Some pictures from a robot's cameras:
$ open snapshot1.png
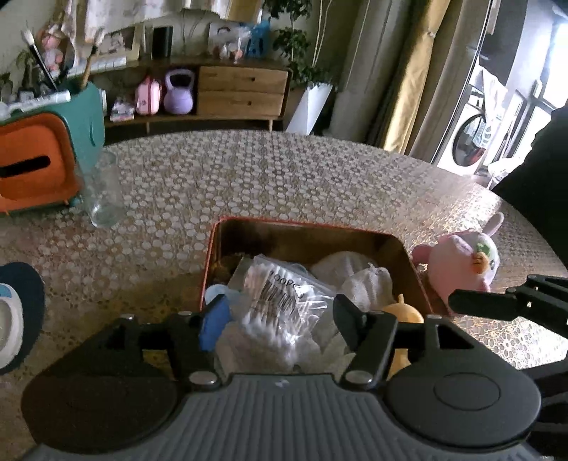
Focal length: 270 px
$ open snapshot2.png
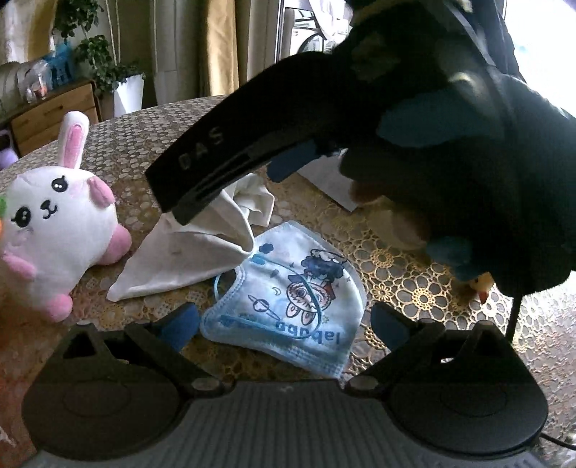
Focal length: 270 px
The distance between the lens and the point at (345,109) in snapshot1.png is 62.5 in.
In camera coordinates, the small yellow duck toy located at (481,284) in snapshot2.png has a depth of 6.7 in.
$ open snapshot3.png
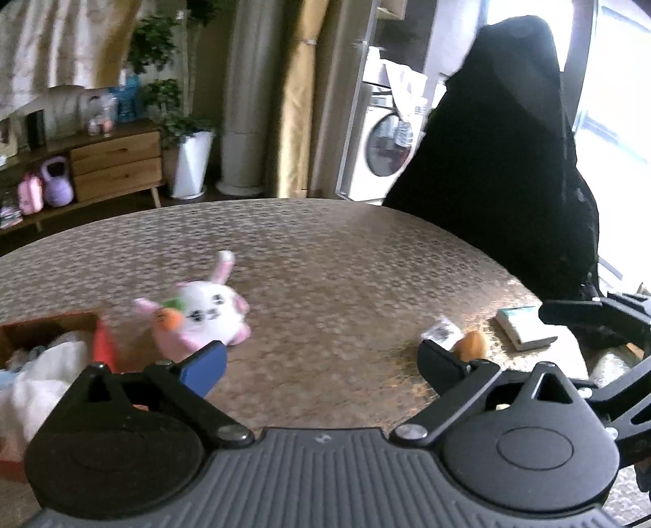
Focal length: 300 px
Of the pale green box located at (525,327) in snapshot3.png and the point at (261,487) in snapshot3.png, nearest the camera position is the point at (261,487) in snapshot3.png.
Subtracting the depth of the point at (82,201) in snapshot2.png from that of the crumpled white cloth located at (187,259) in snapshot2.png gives 1.6 in.
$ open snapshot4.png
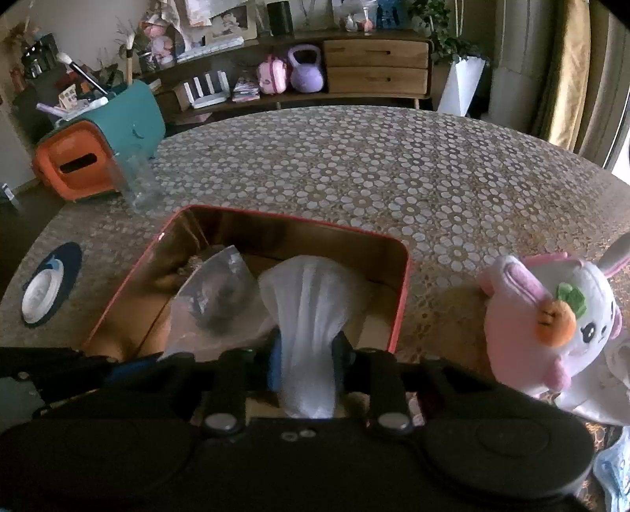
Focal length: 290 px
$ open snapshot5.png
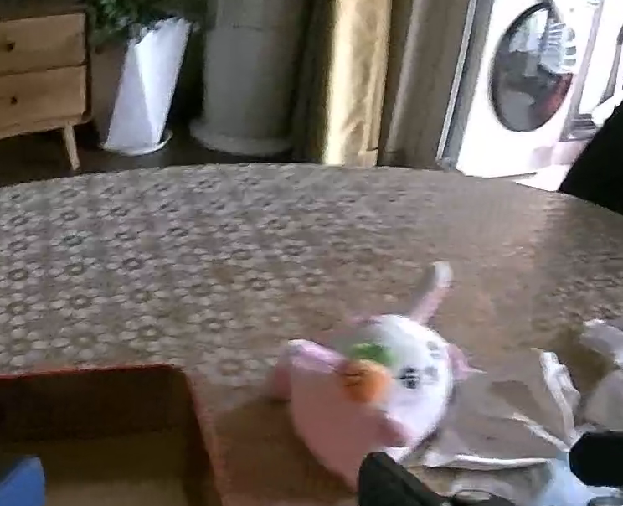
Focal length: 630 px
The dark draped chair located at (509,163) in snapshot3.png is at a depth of 26.7 in.
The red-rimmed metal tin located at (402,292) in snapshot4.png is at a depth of 6.0 in.
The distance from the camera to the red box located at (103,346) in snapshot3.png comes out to 10.2 in.
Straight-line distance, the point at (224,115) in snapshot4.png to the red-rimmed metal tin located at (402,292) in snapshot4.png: 70.0 in.
